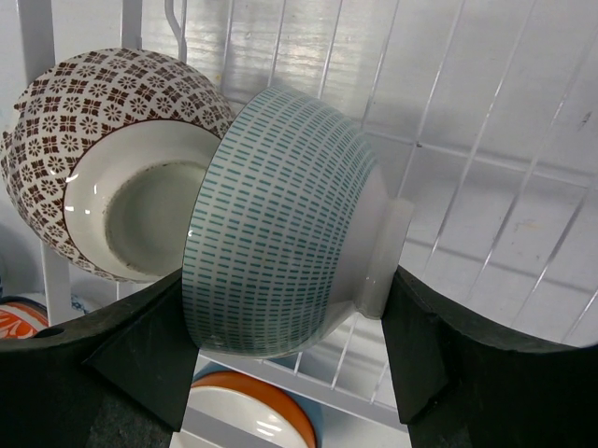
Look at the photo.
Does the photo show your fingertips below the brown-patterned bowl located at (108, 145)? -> yes
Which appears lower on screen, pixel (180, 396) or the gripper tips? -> pixel (180, 396)
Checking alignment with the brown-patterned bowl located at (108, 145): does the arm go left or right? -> left
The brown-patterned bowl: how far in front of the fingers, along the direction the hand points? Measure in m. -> 0.025 m
